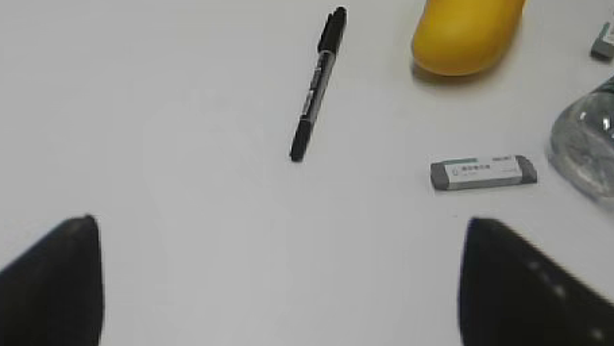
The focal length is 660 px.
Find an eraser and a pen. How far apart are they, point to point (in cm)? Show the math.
Eraser: pixel (498, 170), depth ≈ 41.8 cm
Pen: pixel (331, 39), depth ≈ 49.4 cm
Difference in the image plane ≈ 13.2 cm
Depth difference = 49.4 - 41.8 = 7.6 cm
Straight-line distance = √(difference in the image plane² + depth difference²) = √(13.2² + 7.6²) = 15.2 cm
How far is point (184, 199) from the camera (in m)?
0.410
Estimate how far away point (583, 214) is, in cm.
40.6
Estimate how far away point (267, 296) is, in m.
0.366
